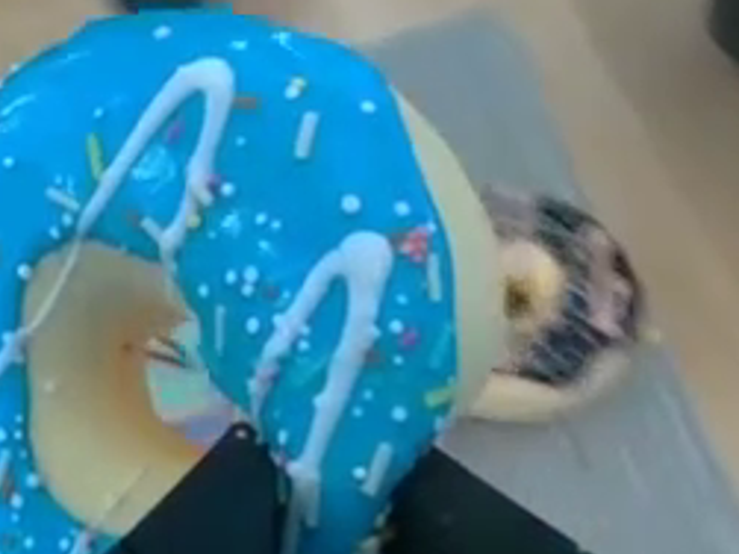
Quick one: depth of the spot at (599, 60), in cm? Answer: 42.6
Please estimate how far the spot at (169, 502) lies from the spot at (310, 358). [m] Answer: 0.019
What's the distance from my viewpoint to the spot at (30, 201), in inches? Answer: 4.0
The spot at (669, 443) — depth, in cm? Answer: 32.4
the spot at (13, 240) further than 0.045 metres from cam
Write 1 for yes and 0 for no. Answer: 1
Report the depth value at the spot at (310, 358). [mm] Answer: 89
